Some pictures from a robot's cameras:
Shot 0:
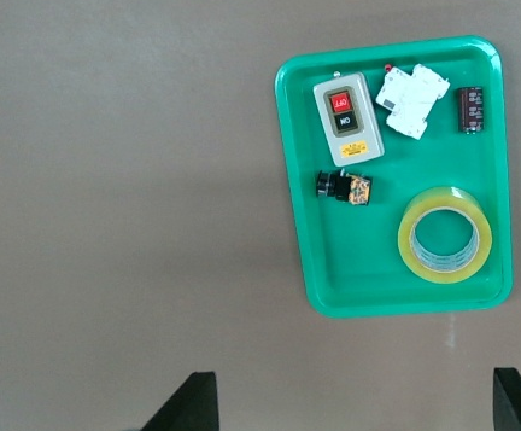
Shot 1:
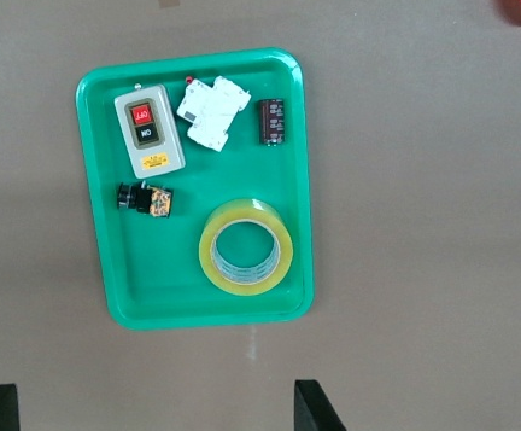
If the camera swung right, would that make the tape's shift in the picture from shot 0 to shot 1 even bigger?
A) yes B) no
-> A)
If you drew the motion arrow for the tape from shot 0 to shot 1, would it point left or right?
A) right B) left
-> B)
